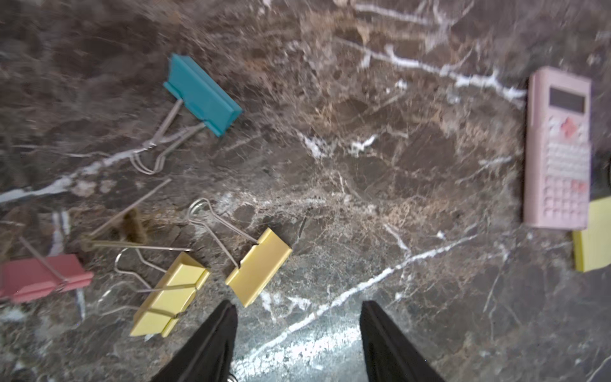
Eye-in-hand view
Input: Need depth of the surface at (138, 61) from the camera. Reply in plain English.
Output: Its depth is about 15.8 cm.
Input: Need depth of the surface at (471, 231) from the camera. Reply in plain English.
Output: Its depth is about 22.5 cm.
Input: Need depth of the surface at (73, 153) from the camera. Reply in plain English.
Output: Its depth is about 14.8 cm.
